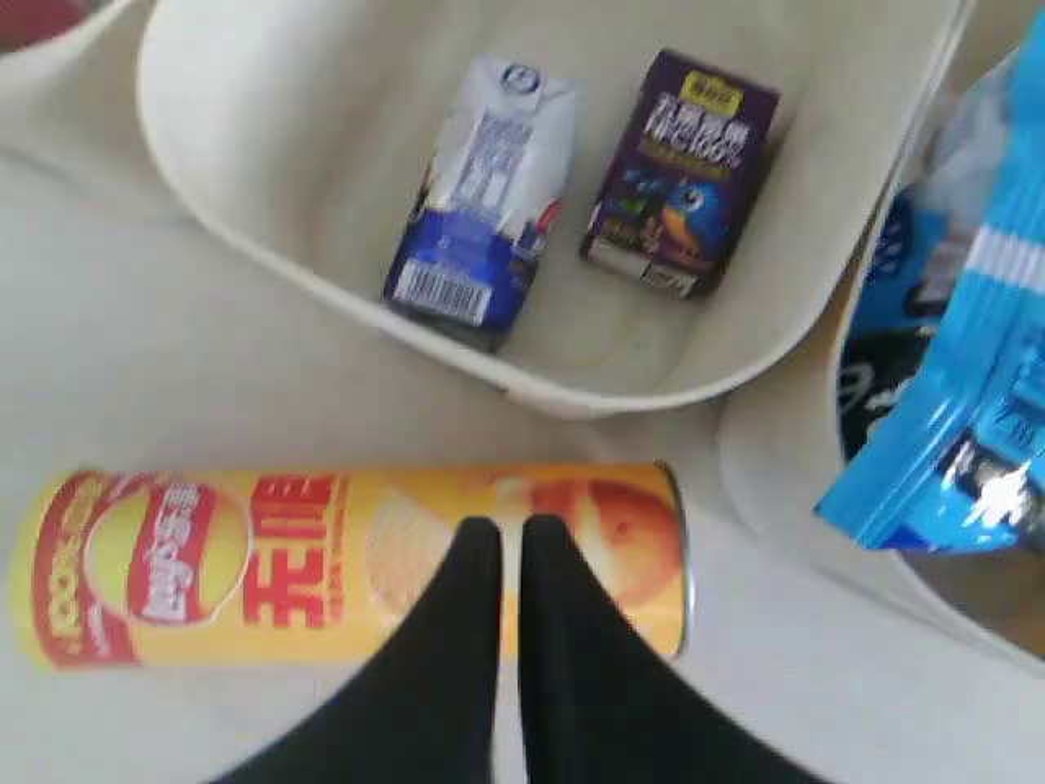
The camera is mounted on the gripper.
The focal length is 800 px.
Measured in 3D, the distance from the purple box at (680, 187) to the circle-marked bin at (291, 113) is 13.8 centimetres.
The purple box at (680, 187) appears at a camera distance of 29.1 centimetres.
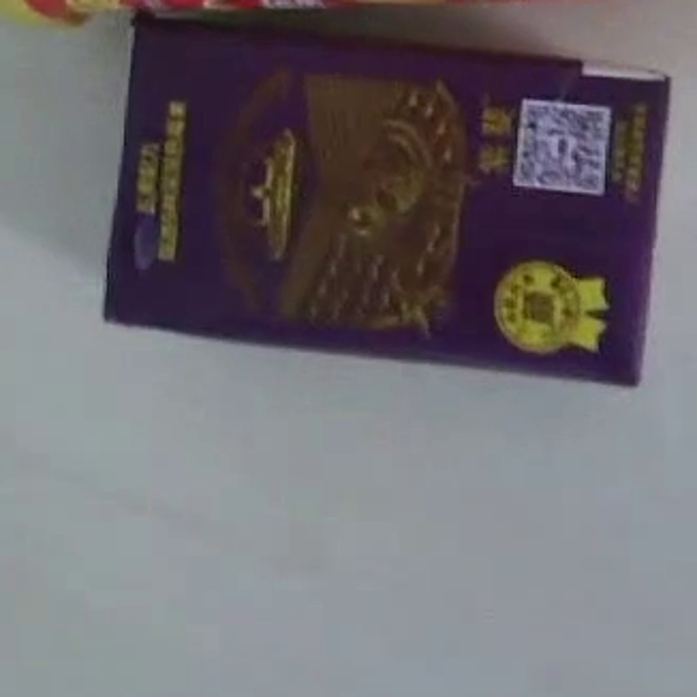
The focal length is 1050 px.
The purple box at (332, 195) appears at a camera distance of 16.2 centimetres.
